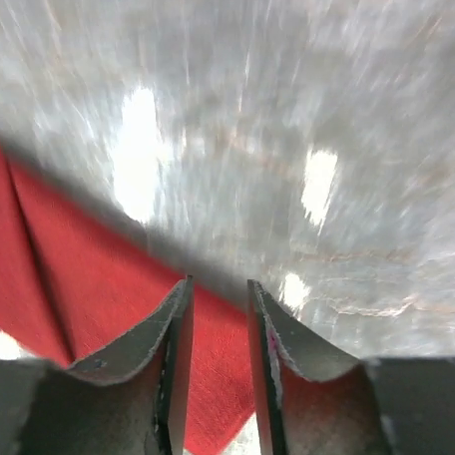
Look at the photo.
How far to the left or right of where the gripper is pointing is the cloth at pixel (x=3, y=243)?
A. 11.3 centimetres to the right
B. 11.3 centimetres to the left

B

How far must the end effector move forward until its tips are level with the cloth at pixel (x=3, y=243)?
A. 8.0 centimetres
B. 4.8 centimetres

B

